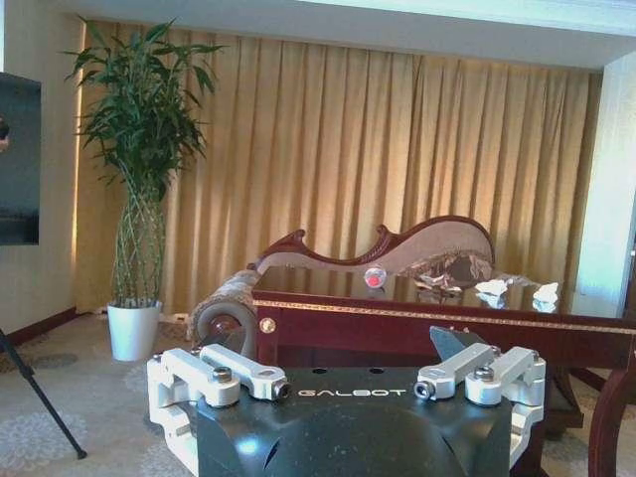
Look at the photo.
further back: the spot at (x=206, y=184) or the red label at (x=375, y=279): the spot at (x=206, y=184)
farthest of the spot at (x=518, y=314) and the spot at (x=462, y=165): the spot at (x=462, y=165)
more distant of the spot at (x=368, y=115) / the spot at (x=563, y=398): the spot at (x=368, y=115)
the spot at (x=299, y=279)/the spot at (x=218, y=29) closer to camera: the spot at (x=299, y=279)
